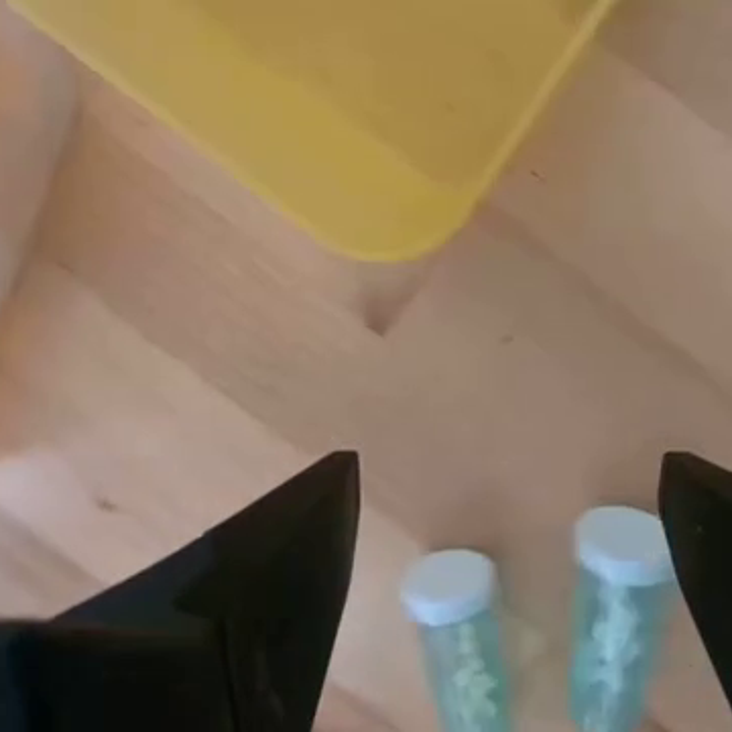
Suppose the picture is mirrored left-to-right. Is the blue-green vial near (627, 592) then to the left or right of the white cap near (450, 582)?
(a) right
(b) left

b

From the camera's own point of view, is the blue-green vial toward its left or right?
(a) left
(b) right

b

